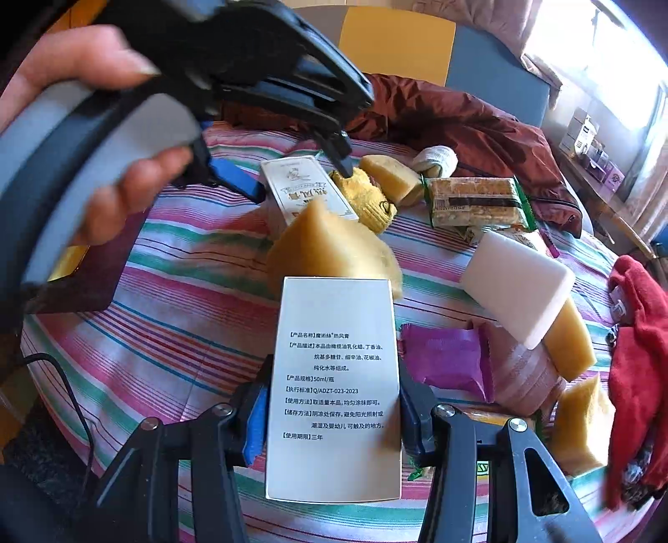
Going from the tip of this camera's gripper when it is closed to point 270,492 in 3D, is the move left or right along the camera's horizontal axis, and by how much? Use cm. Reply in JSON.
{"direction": "left", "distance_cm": 2.4}

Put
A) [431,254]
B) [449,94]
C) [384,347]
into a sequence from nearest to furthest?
[384,347] < [431,254] < [449,94]

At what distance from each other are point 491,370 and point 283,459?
0.452 feet

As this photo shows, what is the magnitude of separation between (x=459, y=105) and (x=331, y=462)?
0.435 metres

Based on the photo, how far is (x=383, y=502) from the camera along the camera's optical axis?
114mm

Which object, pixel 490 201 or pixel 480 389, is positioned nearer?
pixel 480 389

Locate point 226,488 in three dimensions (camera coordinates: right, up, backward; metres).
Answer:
(-0.025, -0.047, -0.044)

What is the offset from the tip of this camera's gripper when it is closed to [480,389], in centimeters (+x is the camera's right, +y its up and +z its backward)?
(8.8, -2.2, 0.0)

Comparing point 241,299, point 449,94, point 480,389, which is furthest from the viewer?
point 449,94

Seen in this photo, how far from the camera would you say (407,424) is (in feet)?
0.255

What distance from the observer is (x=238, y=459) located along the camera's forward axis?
61 millimetres

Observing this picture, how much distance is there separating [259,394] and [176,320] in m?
0.124

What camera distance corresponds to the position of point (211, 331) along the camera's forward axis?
0.546 ft

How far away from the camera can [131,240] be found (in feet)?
0.671

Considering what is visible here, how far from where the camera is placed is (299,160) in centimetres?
19.4

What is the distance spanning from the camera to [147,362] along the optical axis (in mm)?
148

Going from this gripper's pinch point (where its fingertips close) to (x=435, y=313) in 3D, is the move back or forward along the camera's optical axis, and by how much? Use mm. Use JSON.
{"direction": "forward", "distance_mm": 64}

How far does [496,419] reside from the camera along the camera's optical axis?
0.424ft

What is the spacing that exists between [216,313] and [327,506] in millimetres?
150

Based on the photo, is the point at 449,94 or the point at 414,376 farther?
the point at 449,94

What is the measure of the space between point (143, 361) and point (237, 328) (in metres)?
0.082

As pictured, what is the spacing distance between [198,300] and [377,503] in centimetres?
18.9

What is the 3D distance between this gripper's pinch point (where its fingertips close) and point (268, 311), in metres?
0.072

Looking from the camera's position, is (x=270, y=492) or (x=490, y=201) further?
(x=490, y=201)

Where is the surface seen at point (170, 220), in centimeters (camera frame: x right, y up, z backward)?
(-17.5, 7.8, -22.9)

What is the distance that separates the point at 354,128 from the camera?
12.82 inches

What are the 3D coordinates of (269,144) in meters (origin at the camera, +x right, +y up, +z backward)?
(-0.095, 0.221, -0.328)
